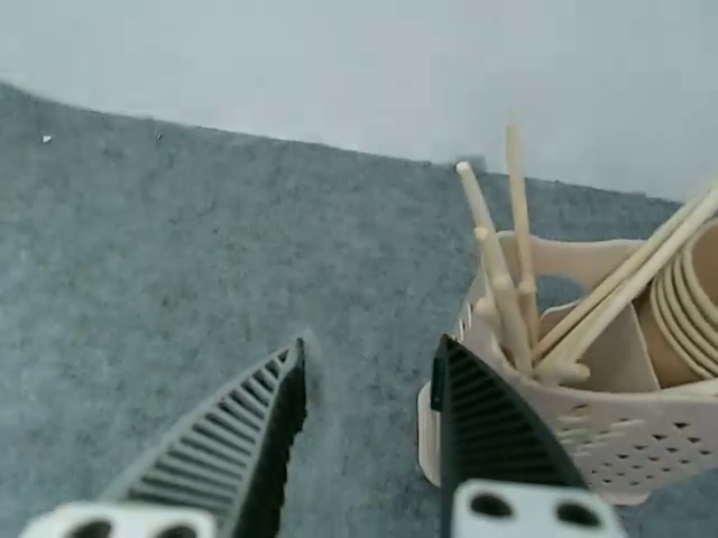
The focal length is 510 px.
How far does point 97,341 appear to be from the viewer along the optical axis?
0.343m

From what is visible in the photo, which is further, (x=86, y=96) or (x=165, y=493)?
(x=86, y=96)

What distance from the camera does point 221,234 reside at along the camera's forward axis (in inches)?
15.49

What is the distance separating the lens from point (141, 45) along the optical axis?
444 millimetres

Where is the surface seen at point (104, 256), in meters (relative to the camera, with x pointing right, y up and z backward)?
(-0.177, 0.006, -0.375)

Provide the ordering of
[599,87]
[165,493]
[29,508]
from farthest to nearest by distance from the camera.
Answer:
[599,87] > [29,508] > [165,493]

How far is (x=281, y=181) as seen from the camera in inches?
16.71

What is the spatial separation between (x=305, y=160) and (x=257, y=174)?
1.70 inches

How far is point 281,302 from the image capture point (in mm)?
371

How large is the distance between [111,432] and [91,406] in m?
0.022

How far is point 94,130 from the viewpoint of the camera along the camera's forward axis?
1.408 ft

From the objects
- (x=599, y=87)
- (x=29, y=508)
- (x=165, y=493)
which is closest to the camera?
(x=165, y=493)

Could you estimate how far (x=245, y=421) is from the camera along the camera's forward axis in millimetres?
96

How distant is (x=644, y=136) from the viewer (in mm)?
440

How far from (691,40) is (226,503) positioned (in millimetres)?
442

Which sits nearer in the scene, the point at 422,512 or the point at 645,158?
the point at 422,512

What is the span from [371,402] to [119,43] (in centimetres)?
37.0

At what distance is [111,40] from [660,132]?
0.476m

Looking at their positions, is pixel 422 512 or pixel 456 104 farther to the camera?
pixel 456 104

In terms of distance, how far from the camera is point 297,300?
0.373 meters

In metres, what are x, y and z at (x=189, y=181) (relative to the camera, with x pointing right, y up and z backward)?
(-0.129, 0.068, -0.417)

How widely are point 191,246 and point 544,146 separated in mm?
321

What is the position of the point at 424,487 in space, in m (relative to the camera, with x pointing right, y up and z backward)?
(0.048, -0.140, -0.321)
